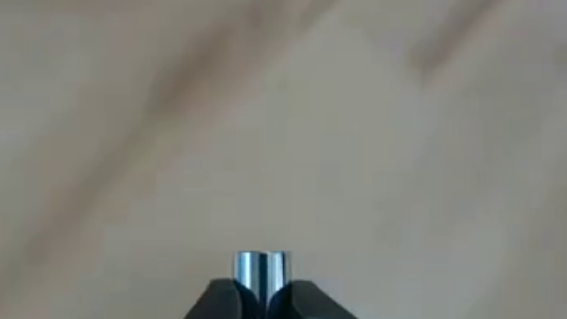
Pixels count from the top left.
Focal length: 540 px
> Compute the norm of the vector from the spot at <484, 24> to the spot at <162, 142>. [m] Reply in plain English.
Somewhere around 0.11m.
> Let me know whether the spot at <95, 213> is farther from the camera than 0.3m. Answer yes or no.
No
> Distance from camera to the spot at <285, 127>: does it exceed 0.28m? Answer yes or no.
No
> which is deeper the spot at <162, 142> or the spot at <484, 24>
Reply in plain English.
The farther one is the spot at <484, 24>.
